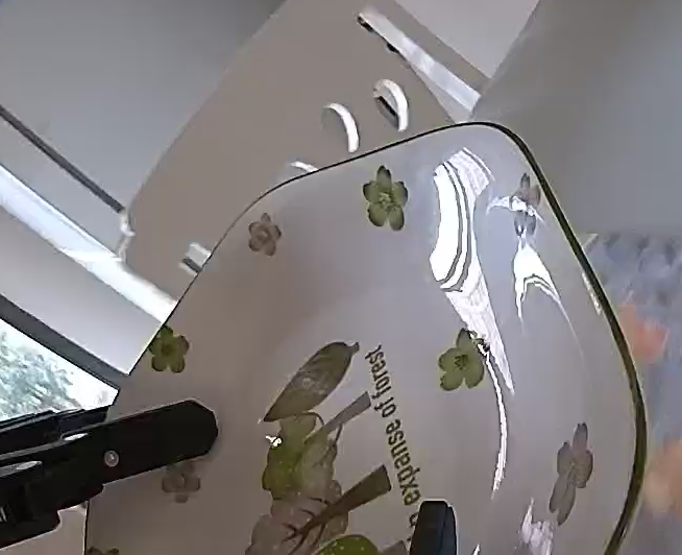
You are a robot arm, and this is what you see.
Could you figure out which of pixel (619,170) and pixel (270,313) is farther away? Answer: pixel (619,170)
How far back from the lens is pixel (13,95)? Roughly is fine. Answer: 0.78 m
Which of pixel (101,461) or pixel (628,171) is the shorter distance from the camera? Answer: pixel (101,461)
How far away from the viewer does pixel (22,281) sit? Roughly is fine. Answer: 1.35 m
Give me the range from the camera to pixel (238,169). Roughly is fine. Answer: 0.52 m
